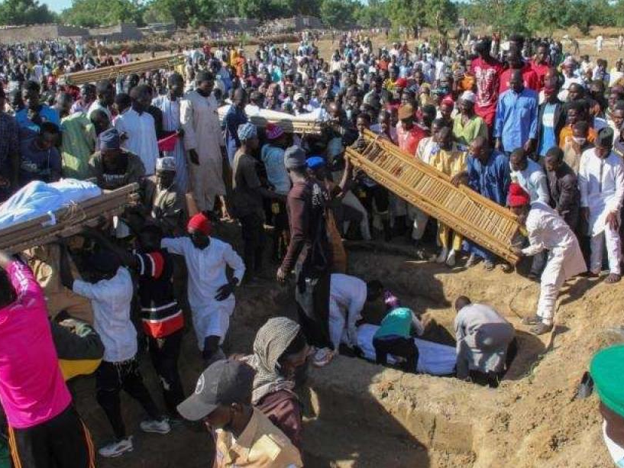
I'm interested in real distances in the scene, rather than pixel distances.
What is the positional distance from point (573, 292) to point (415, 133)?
8.84ft

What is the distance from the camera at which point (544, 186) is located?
6.72 metres

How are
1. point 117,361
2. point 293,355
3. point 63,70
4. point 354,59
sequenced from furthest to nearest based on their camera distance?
point 354,59 → point 63,70 → point 117,361 → point 293,355

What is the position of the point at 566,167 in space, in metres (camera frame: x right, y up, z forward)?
(2.63, 0.69, 6.65)

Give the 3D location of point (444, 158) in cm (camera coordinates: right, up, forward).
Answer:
(154, 87, 744)

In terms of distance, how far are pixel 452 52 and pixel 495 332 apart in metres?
24.0

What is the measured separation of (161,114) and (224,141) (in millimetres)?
934

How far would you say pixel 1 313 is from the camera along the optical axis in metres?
3.60

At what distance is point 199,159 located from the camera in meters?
7.81

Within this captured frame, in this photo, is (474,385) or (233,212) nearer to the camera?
(474,385)

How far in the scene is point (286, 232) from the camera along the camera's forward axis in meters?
7.57

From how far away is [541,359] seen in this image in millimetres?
5986

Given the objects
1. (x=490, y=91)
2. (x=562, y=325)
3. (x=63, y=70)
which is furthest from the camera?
(x=63, y=70)

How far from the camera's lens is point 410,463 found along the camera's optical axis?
5.43m

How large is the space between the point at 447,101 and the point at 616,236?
3869mm

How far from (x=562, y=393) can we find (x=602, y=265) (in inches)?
102

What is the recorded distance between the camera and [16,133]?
6.28m

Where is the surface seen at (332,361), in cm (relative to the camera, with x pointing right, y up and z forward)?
(20, -121, 612)

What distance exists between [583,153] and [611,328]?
2.07 m

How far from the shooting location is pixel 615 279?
261 inches

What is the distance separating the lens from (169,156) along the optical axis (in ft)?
24.6

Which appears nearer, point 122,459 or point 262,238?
point 122,459

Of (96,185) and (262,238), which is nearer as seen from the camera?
(96,185)
